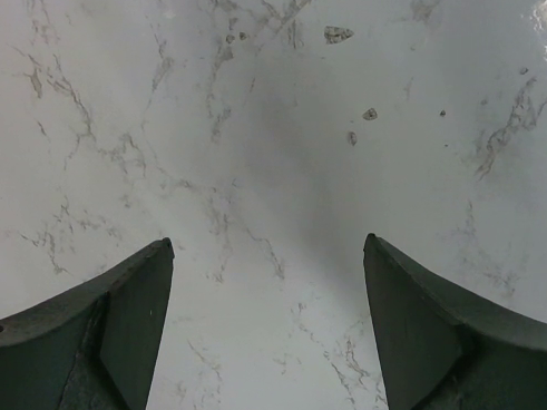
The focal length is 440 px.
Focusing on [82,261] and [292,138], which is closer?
[292,138]

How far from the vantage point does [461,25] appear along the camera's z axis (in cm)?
15.6

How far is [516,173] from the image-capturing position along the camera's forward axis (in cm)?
16.8

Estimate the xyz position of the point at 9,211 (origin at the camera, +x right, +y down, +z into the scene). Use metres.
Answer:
(-0.143, 0.003, 0.234)

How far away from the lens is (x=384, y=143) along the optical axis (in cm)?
17.6

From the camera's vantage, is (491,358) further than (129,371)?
No

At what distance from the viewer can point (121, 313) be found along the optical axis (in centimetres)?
9.9

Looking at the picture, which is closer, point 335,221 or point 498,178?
point 498,178

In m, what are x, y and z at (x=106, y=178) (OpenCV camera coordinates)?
(-0.082, -0.013, 0.213)

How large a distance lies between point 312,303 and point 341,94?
9.7cm

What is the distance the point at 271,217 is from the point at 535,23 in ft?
0.41

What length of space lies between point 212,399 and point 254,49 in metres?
0.18

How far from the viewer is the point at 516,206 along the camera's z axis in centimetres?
17.2

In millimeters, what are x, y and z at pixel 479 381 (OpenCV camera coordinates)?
(32, 27, 68)

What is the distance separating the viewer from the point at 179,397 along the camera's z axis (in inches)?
9.73

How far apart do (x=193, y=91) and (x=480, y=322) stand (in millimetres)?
149

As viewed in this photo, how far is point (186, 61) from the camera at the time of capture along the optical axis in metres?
0.18

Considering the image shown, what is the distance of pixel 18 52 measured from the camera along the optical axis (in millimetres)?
202

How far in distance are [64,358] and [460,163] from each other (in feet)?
0.50

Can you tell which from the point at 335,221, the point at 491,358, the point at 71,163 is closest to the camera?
the point at 491,358

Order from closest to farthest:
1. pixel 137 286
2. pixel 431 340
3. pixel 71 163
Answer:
pixel 431 340, pixel 137 286, pixel 71 163

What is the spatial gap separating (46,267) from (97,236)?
0.04 metres

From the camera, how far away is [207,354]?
0.763 feet
